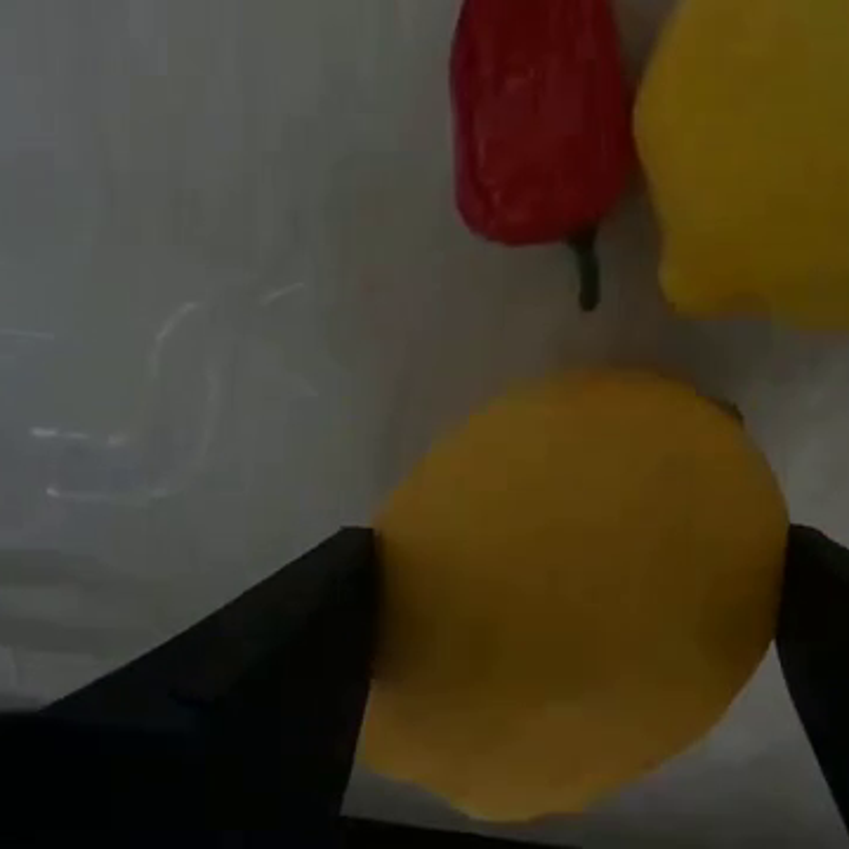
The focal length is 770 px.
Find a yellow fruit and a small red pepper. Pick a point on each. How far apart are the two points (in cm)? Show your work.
Yellow fruit: pixel (583, 527), depth ≈ 9.6 cm
Small red pepper: pixel (541, 95), depth ≈ 10.1 cm
Difference in the image plane ≈ 5.7 cm
Depth difference = 10.1 − 9.6 = 0.5 cm
Distance = √(difference in the image plane² + depth difference²) = √(5.7² + 0.5²) = 5.7 cm
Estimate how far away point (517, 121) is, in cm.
10.3
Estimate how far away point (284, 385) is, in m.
0.149
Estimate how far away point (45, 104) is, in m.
0.129
